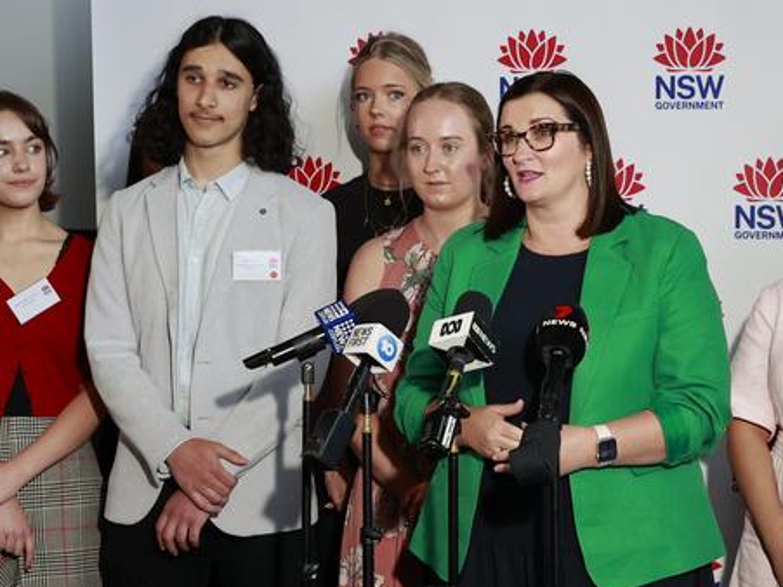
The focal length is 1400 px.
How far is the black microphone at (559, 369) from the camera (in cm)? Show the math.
Edge pixels: (562, 304), (562, 420)
Physical size parallel to the image plane ≈ 19.7 cm
Size in the image = 420 - 304 = 116 px
Depth = focal length * physical size / size in the image = 1400 * 19.7 / 116 = 237.8 cm
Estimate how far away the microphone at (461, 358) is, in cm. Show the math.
Edge pixels: (462, 294), (452, 452)
Physical size parallel to the image plane ≈ 26.5 cm
Size in the image = sqrt((462 - 452)^2 + (452 - 294)^2) = 158 px
Depth = focal length * physical size / size in the image = 1400 * 26.5 / 158 = 234.8 cm
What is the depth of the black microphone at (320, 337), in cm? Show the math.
Edge pixels: (242, 360), (408, 318)
Physical size parallel to the image plane ≈ 30.5 cm
Size in the image = sqrt((408 - 242)^2 + (360 - 318)^2) = 171 px
Depth = focal length * physical size / size in the image = 1400 * 30.5 / 171 = 249.7 cm
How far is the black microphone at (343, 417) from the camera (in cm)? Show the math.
Edge pixels: (388, 288), (335, 469)
Physical size parallel to the image plane ≈ 32.4 cm
Size in the image = sqrt((388 - 335)^2 + (469 - 288)^2) = 189 px
Depth = focal length * physical size / size in the image = 1400 * 32.4 / 189 = 240.0 cm
